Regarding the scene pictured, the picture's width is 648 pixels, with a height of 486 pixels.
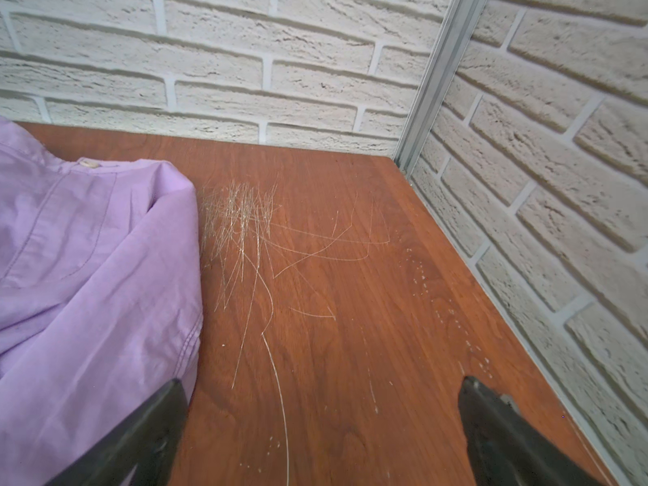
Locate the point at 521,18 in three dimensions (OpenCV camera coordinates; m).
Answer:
(0.229, -0.242, 0.311)

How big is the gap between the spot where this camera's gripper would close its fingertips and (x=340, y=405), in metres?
0.119

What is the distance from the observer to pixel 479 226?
376 mm

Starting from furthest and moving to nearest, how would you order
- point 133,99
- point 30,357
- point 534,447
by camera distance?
1. point 133,99
2. point 30,357
3. point 534,447

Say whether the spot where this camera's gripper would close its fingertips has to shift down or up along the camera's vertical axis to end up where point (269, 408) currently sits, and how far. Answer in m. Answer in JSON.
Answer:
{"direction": "down", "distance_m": 0.056}

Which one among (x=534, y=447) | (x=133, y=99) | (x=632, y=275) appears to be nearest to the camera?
(x=534, y=447)

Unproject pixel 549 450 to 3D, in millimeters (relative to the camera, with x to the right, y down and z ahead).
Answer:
(52, 44, 63)

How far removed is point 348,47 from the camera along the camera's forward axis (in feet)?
1.360

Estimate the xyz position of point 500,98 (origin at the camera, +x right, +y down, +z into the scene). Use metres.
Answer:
(0.220, -0.168, 0.338)

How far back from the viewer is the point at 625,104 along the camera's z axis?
22.7 cm

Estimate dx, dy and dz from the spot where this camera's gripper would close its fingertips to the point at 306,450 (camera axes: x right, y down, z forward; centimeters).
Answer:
(-1.2, 7.4, 8.0)

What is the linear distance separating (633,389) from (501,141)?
25.7 cm

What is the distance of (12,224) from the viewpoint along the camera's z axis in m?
0.171

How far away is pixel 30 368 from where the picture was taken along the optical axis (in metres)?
0.120

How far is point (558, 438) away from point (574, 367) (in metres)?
0.089

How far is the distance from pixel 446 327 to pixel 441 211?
235mm

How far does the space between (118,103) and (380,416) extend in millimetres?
495

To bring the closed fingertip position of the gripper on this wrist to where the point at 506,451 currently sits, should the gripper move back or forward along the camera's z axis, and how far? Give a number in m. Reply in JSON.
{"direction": "back", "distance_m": 0.023}

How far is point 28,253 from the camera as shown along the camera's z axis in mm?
166

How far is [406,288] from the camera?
0.950 ft

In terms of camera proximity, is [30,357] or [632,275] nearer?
[30,357]

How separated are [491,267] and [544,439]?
338mm

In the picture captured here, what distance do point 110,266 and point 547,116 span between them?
408mm

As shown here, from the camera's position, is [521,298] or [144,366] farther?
[521,298]

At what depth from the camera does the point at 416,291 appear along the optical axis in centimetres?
28.9

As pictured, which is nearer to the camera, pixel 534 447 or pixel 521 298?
pixel 534 447

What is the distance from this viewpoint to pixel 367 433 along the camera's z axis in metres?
0.190
